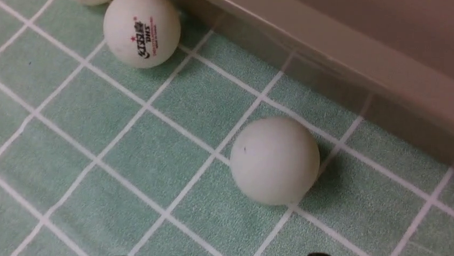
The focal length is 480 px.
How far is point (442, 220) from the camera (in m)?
0.221
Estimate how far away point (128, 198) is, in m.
0.245
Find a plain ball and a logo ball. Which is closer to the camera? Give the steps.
Plain ball: pixel (274, 160), depth ≈ 20.4 cm
Logo ball: pixel (141, 27), depth ≈ 23.9 cm
Depths: 20.4 < 23.9
Closer to the camera: plain ball
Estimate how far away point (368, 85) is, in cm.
15.7
